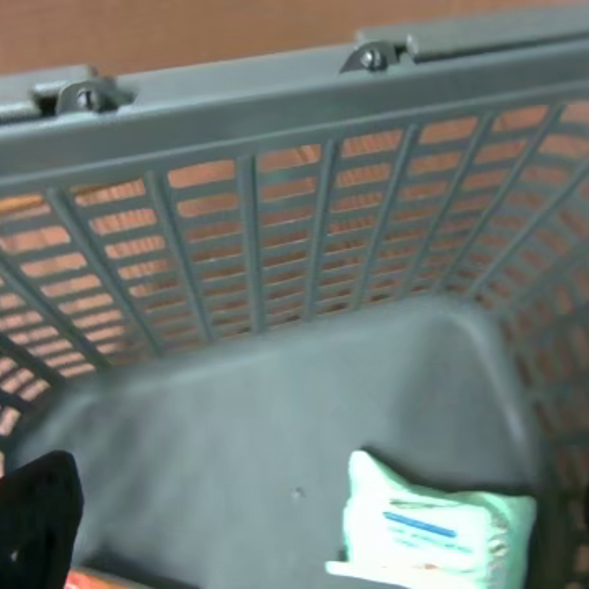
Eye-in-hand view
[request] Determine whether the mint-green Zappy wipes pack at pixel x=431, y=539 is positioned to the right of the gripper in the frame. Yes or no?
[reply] Yes.
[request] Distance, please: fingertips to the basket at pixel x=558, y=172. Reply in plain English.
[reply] Approximately 250 millimeters.
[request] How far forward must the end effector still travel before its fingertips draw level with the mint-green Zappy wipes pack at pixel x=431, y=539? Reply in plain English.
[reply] Around 163 millimeters forward.
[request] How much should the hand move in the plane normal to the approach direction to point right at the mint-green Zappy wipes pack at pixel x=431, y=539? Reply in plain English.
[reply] Move 63 millimeters right and 213 millimeters down.
